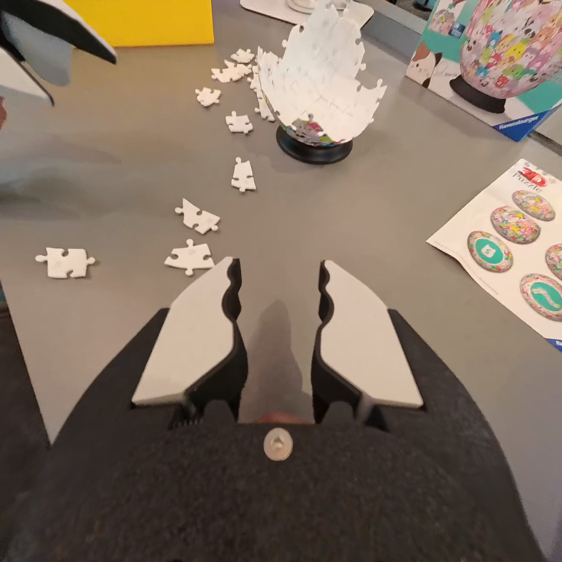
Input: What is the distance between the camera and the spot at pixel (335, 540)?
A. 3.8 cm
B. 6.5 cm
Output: A
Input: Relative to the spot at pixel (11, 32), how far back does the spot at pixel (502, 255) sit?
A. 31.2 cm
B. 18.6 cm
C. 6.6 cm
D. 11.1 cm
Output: C
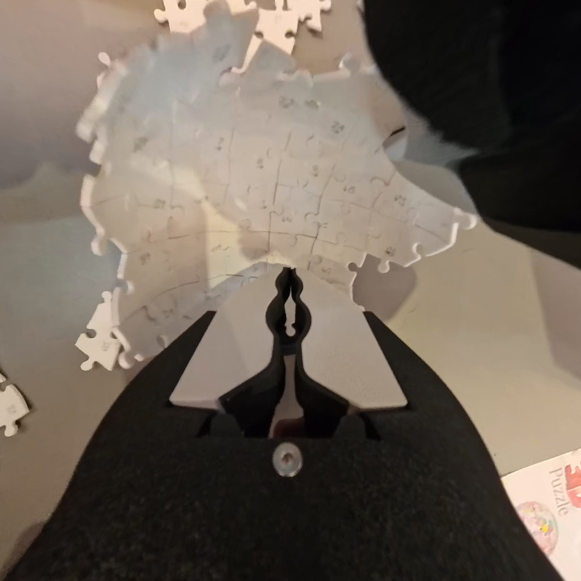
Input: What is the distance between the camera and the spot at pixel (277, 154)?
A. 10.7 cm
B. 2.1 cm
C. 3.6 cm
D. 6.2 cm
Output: A
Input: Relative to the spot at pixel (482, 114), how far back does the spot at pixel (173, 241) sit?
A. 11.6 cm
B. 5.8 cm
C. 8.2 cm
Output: C
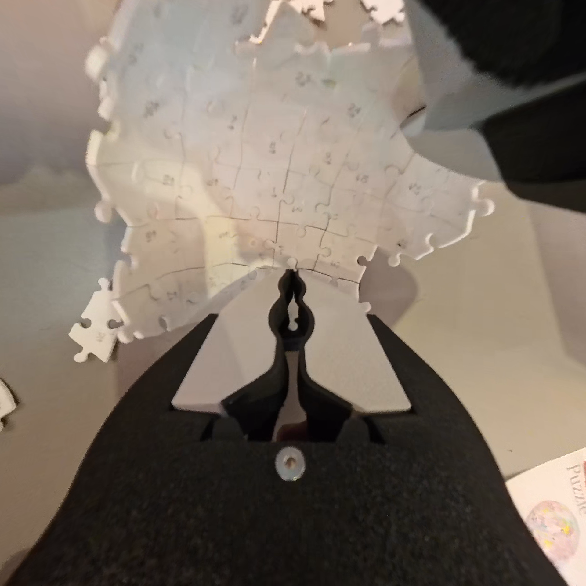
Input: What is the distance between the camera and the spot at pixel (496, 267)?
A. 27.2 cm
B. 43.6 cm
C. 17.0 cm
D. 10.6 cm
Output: C
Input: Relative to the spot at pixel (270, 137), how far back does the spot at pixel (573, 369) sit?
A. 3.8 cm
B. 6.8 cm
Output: B
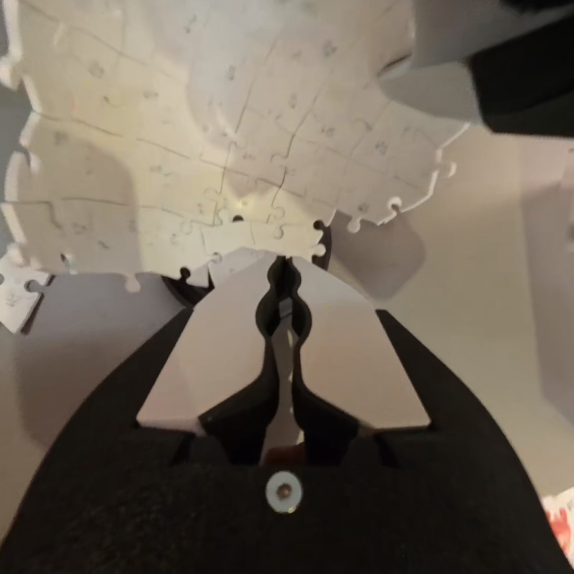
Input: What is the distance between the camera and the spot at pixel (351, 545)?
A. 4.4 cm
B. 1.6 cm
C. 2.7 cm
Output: A
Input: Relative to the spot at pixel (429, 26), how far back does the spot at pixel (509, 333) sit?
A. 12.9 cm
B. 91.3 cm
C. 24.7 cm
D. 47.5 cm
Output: A
